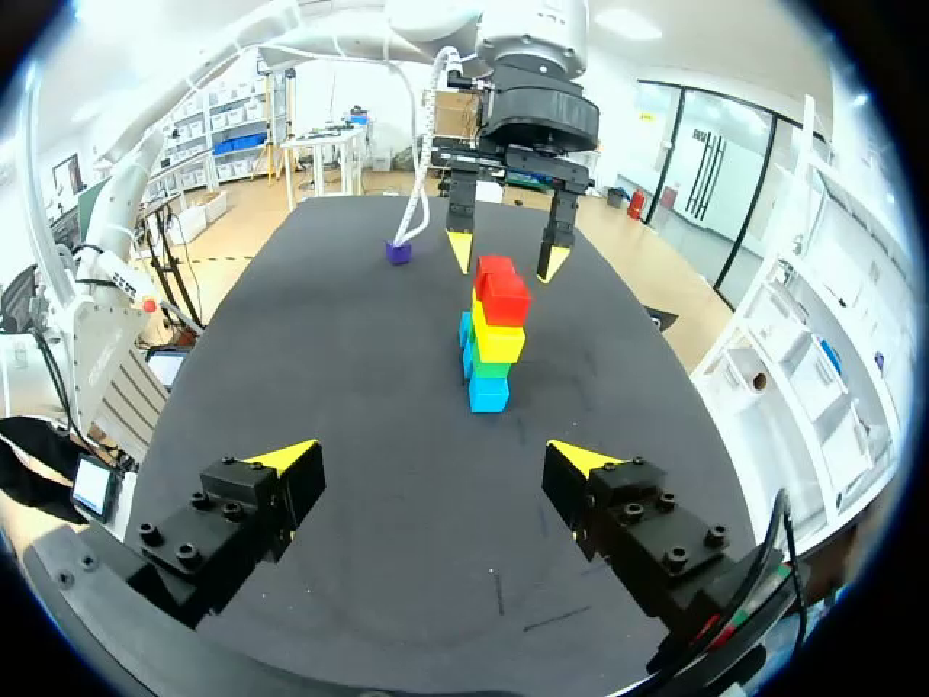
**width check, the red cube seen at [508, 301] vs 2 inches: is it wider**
no

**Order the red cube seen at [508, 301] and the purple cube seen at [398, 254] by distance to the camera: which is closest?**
red cube

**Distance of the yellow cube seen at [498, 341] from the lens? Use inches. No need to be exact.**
9

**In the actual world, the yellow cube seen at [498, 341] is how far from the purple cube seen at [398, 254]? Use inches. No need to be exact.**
11

